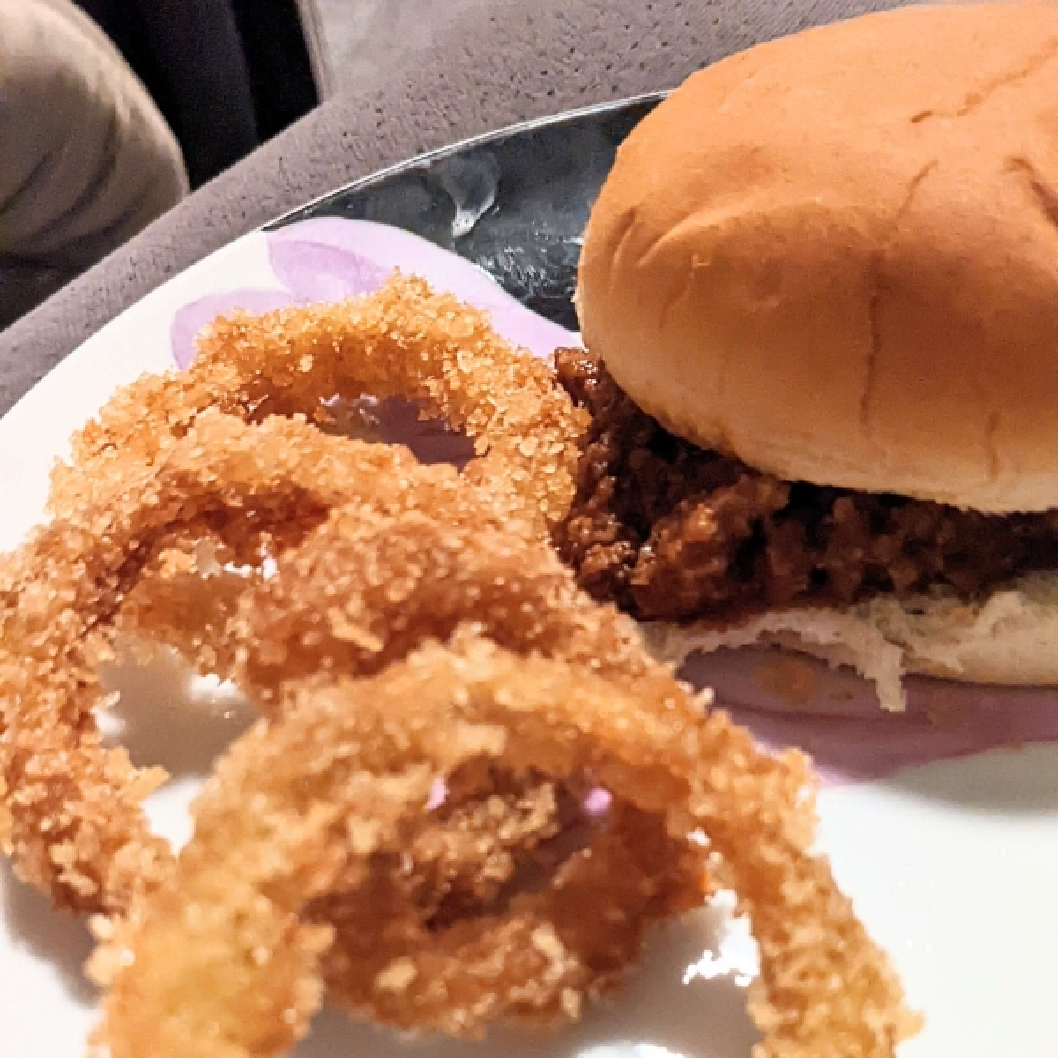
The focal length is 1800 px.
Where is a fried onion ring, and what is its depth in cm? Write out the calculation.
Pixel: (362, 365)
Opposite edges: (119, 392), (584, 413)
Size in pixels = √((584 − 119)² + (413 − 392)²) = 465 px
Actual size ≈ 6.2 cm
Depth = focal length × actual size / size in pixels = 1800 × 6.2 / 465 = 24.0 cm
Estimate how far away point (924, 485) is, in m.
0.204
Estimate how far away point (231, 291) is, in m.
0.266
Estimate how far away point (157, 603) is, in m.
0.212
